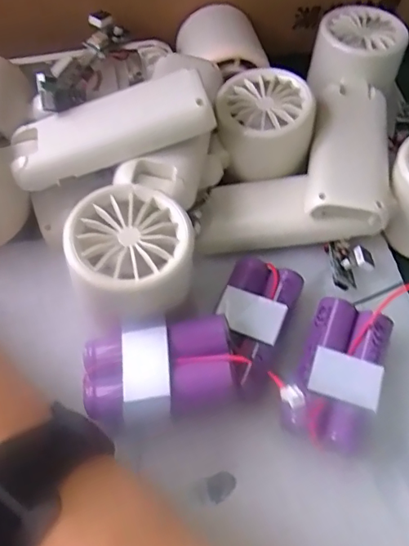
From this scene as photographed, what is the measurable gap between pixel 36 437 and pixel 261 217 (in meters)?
0.164

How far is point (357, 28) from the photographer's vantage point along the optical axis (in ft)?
1.019

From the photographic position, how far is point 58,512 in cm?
14.1

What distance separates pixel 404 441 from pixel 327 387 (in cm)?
4.4

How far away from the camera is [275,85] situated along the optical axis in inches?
10.85

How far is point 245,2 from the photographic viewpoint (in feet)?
1.621

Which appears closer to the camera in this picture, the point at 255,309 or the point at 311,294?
the point at 255,309

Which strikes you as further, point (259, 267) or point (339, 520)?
point (259, 267)

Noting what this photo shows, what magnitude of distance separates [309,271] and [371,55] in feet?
0.473

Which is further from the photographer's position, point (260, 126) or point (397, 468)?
point (260, 126)

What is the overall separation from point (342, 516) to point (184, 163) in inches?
6.91

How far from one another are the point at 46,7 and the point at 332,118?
8.06 inches

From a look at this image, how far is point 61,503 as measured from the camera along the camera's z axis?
0.143 metres

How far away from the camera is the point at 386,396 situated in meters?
0.221

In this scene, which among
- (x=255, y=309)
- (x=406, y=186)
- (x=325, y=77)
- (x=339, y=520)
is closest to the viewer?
(x=339, y=520)

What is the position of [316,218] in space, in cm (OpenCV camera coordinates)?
(5.9, -2.9, 25.6)

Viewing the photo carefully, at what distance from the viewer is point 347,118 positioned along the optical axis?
0.922 feet

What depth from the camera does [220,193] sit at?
274 millimetres

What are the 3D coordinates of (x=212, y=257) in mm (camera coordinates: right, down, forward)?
(4, -9, 263)

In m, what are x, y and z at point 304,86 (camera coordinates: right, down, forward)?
(0.057, -0.105, 0.273)

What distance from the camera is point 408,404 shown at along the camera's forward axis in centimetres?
22.3

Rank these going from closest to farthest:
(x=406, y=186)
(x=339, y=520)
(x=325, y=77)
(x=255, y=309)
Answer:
(x=339, y=520), (x=255, y=309), (x=406, y=186), (x=325, y=77)
